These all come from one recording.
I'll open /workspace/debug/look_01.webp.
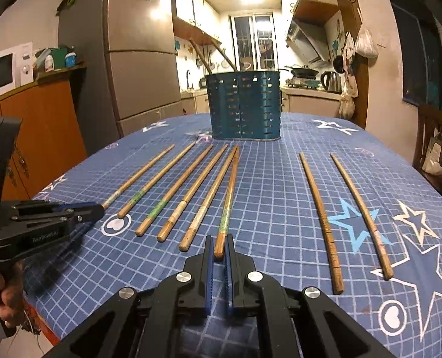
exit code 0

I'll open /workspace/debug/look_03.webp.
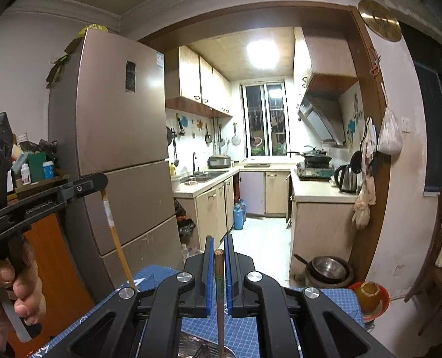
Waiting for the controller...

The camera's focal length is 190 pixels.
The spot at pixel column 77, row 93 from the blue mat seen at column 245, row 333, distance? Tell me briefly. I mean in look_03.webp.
About 97.0 centimetres.
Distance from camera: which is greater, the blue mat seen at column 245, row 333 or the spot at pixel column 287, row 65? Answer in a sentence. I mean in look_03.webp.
My answer is the spot at pixel column 287, row 65.
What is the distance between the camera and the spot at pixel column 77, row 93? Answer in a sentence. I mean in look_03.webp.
The camera is 52.1 centimetres from the spot at pixel column 77, row 93.
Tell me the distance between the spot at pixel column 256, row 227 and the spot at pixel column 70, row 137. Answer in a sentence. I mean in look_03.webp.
It's about 243.7 centimetres.
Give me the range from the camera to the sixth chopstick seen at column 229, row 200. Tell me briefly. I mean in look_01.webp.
Around 18.8 centimetres.
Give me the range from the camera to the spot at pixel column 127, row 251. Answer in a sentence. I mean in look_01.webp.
The spot at pixel column 127, row 251 sits about 13.6 centimetres away.
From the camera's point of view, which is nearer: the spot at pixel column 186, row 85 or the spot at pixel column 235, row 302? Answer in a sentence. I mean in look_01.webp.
It looks like the spot at pixel column 235, row 302 is nearer.
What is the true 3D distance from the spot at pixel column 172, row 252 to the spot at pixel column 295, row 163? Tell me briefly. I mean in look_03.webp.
Best guess: 248.3 centimetres.
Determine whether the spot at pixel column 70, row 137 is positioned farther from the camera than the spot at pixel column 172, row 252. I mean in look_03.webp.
No
